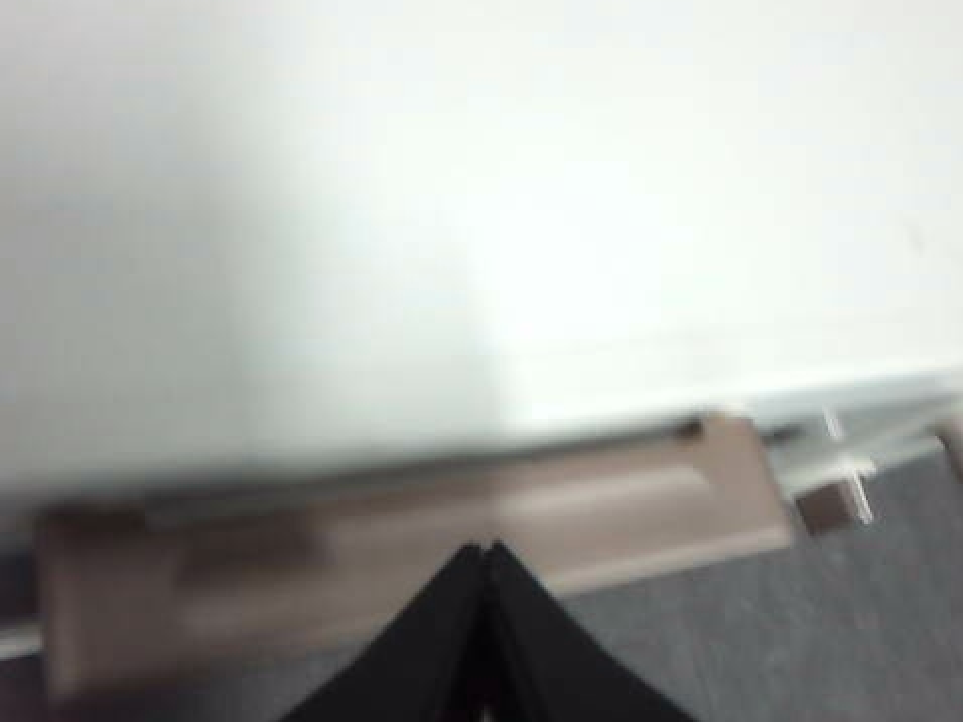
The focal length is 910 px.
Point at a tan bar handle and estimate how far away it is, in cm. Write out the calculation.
Position in the image: (409, 557)
Opposite edges: (40, 604), (776, 482)
Size in pixels = sqrt((776 - 40)**2 + (604 - 482)**2) = 746 px
Actual size ~ 13.5 cm
Distance = focal length * actual size / size in pixels = 910 * 13.5 / 746 = 16.5 cm
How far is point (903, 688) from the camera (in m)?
0.405
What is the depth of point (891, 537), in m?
0.433
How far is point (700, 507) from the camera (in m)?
0.179
